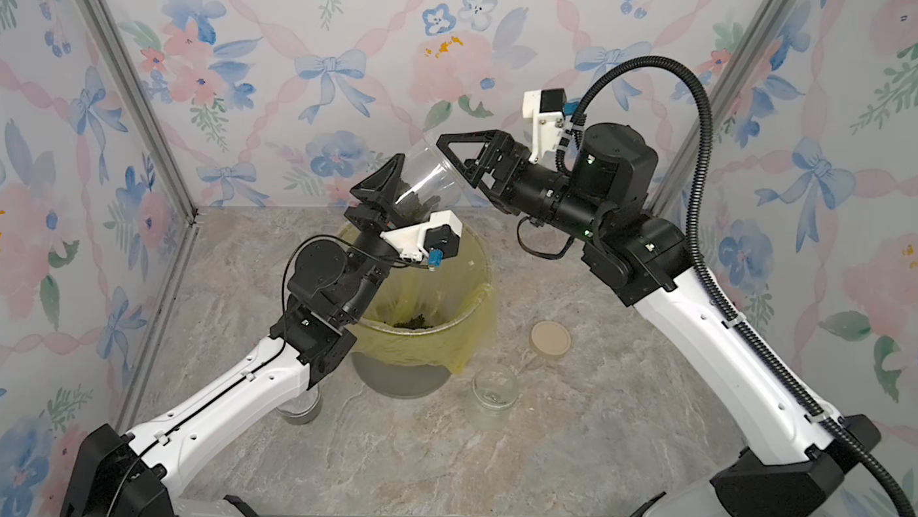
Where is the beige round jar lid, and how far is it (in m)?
(550, 338), 0.994 m
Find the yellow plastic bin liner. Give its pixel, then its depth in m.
(427, 318), 0.968 m
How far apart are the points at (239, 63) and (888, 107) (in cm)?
105.6
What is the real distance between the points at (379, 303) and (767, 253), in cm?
72.4
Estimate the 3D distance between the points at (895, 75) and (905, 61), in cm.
1.9
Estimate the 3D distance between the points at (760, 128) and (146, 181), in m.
1.261
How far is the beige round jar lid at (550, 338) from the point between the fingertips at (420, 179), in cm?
52.4
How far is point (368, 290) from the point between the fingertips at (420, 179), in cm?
16.6
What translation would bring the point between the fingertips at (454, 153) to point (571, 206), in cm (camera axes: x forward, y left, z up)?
-9.7, -11.4, -7.8
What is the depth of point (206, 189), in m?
1.226
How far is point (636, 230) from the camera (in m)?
0.500
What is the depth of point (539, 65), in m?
0.979
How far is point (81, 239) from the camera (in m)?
0.847
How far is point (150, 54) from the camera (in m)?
0.949
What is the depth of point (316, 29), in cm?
92.2
